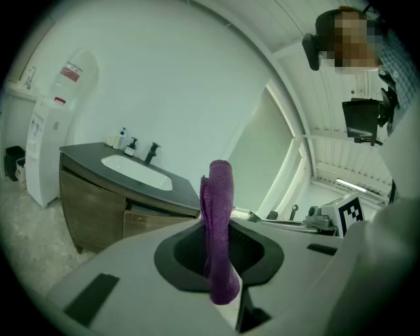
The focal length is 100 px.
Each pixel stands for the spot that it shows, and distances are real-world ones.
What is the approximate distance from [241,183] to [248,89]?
52.79 inches

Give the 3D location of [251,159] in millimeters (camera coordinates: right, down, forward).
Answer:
(623, -142, 1481)

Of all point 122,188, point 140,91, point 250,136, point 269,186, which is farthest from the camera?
point 269,186

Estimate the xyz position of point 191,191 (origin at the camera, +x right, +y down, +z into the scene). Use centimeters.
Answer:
(-15.8, 17.9, 74.4)

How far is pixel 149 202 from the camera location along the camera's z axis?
0.43m

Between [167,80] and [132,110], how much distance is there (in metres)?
0.39

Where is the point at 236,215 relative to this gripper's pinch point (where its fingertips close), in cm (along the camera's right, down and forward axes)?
(41.1, 77.1, 148.8)

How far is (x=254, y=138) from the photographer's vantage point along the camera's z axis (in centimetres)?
139.5

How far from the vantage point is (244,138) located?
4.303 feet

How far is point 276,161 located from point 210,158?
155.1cm

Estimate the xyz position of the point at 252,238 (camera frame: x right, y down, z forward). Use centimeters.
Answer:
(3.1, 5.4, 6.3)

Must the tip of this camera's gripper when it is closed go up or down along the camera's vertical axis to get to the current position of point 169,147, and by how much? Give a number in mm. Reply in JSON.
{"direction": "up", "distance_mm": 243}

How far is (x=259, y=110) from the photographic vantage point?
4.210ft

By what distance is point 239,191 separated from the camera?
1.58 m

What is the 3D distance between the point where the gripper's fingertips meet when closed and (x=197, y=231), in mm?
36

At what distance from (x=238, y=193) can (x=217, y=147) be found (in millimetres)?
927

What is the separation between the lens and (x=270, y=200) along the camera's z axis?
2.03 metres

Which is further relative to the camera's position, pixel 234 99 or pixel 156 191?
pixel 234 99

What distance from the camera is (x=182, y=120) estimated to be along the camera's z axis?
82.6 centimetres

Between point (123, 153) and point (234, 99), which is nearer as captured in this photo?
point (123, 153)

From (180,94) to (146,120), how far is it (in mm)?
375

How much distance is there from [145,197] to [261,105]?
5.809 feet

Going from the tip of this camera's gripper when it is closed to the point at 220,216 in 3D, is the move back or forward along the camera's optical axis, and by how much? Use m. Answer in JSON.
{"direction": "back", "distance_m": 0.020}

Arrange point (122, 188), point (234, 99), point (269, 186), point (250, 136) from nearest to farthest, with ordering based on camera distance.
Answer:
point (122, 188), point (234, 99), point (250, 136), point (269, 186)

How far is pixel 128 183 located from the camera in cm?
39.0

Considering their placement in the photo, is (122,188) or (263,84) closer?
(122,188)

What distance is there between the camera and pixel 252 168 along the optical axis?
1.55m
